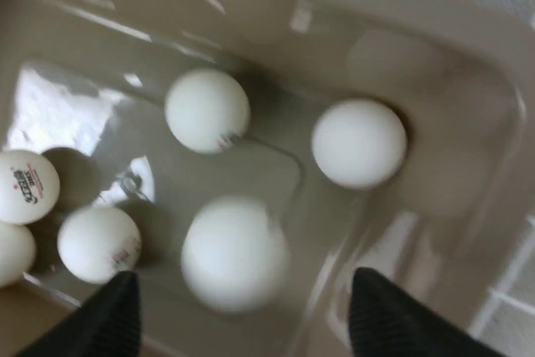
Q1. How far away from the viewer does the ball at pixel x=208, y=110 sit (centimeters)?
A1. It's roughly 20.1cm from the lens.

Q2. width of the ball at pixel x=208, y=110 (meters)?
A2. Around 0.039m, I'd say.

